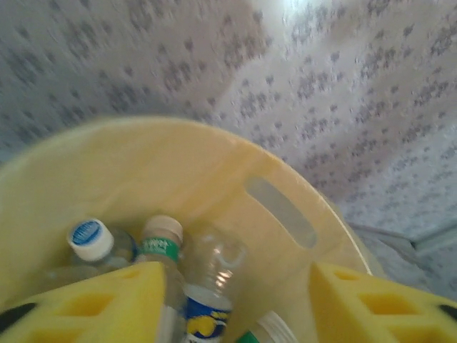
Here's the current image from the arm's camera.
**Question:** To set a sponge in the opposite half of the image from the white-labelled bottle @ column 108, row 250, should the robot put it in the right or left half?
A) left
B) right
**Answer:** B

**Question:** If x were measured leftward from the right edge, which of the white-labelled bottle @ column 108, row 250 and the image centre would have the higher x, the object or the centre?
A) the centre
B) the object
**Answer:** B

